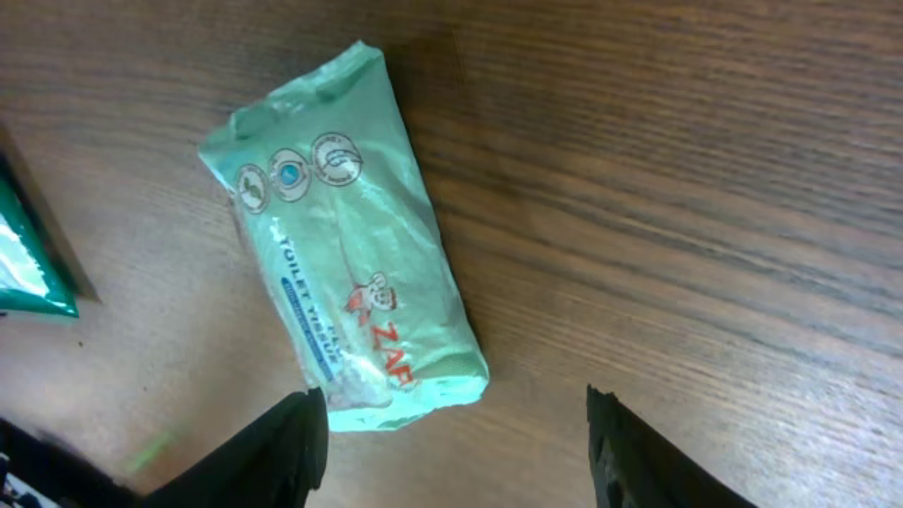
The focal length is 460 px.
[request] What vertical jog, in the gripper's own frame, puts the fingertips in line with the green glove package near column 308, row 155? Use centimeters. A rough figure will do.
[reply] Up 4 centimeters.
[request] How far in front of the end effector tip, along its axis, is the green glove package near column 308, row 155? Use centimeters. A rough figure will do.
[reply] ~5 centimeters.
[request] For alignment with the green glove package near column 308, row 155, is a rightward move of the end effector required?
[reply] No.
